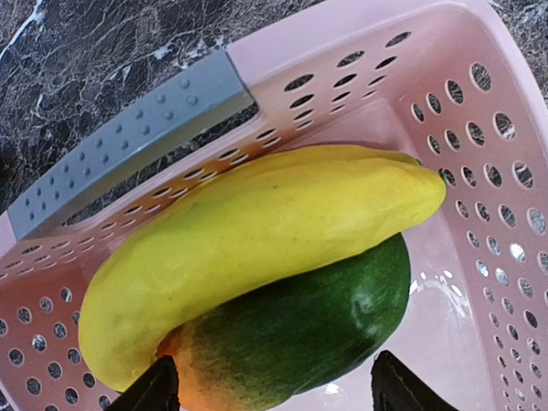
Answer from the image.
Is the end effector offset to the left relative to the pink basket @ <411, 68>? Answer yes or no.
Yes
Taking the banana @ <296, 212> as reference, does the pink basket @ <411, 68> lie to the right or left of it in the picture?
right
Would the fingertips end up beyond the pink basket @ <411, 68> if the gripper moved forward exactly 10 centimeters? Answer yes or no.
Yes
In the image, which vertical direction moves the gripper toward the pink basket @ <411, 68>?
up
To drag the pink basket @ <411, 68> across to the banana, does it go up or down in the image?
down
